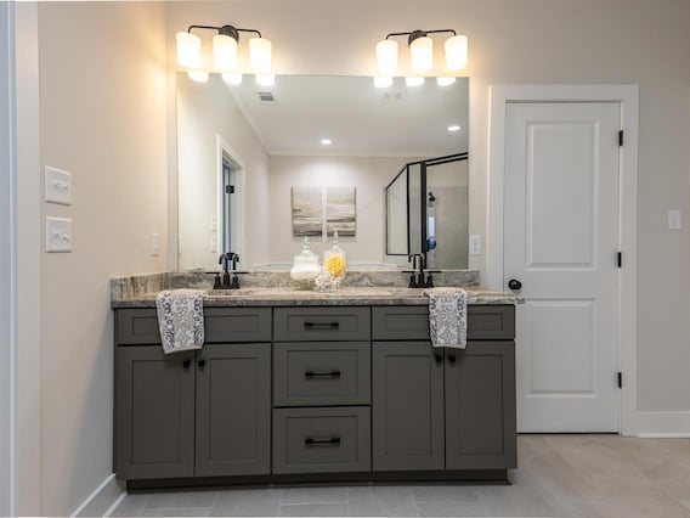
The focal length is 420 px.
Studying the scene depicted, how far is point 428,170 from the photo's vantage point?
2.55 m

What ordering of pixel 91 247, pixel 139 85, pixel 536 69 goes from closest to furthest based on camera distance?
pixel 91 247, pixel 139 85, pixel 536 69

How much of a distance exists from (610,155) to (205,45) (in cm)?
247

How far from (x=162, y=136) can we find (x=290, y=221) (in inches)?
33.9

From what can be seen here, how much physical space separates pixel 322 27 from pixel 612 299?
236 cm

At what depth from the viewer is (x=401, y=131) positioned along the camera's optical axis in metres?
2.54

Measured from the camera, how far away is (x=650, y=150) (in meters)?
2.52

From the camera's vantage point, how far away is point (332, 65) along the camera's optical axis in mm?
2507

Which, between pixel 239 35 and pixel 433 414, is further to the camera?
pixel 239 35

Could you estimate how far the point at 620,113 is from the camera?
2.52 metres

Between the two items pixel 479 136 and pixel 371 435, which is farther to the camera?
pixel 479 136

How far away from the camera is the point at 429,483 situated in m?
2.01

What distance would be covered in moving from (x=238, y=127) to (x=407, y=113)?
3.34 feet

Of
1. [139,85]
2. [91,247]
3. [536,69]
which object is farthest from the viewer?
[536,69]

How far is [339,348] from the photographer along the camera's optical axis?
1951 mm

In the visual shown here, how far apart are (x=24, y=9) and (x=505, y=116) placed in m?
2.29

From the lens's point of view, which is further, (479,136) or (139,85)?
(479,136)

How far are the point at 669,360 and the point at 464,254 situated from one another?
4.53ft

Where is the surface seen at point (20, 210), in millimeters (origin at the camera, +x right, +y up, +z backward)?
(-995, 147, -1310)

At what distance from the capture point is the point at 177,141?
2.50 metres

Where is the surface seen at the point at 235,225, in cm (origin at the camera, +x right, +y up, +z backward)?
(-66, 20, -255)

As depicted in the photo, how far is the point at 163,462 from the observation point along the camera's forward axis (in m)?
1.91

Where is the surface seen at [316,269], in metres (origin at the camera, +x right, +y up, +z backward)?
(-0.16, -0.06, -2.39)
